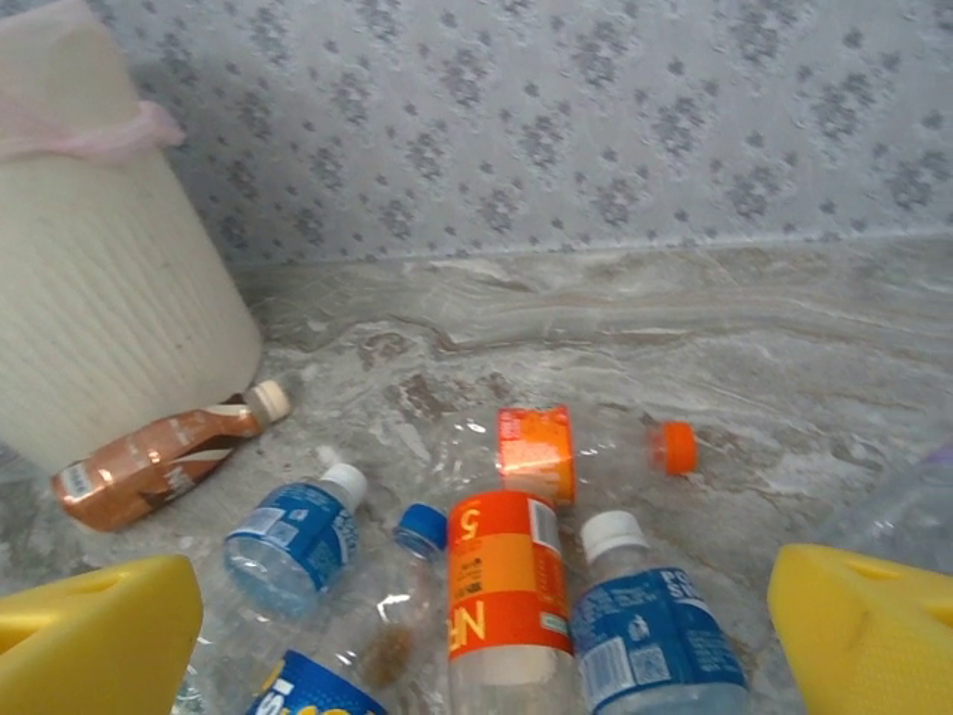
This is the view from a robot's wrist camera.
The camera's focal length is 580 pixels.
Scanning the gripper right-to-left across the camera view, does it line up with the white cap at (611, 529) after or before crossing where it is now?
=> Before.
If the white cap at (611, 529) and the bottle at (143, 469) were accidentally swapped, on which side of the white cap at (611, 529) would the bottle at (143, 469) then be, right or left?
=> Right.
